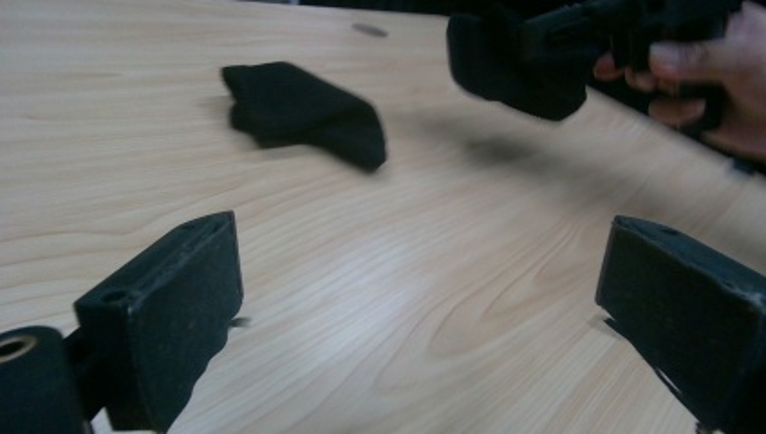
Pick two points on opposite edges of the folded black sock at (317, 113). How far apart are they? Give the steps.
Physical size ~ 10.2 cm
Edges: (230, 92), (382, 130)
Apparent size = sqrt((382 - 230)**2 + (130 - 92)**2) = 157 px
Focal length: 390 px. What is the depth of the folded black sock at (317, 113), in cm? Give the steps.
Distance = focal length * physical size / apparent size = 390 * 10.2 / 157 = 25.3 cm
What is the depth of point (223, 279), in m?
0.084
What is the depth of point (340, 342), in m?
0.159
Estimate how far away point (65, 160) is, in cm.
19.8
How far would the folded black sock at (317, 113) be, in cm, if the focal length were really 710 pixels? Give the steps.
Distance = focal length * physical size / apparent size = 710 * 10.2 / 157 = 46.1 cm
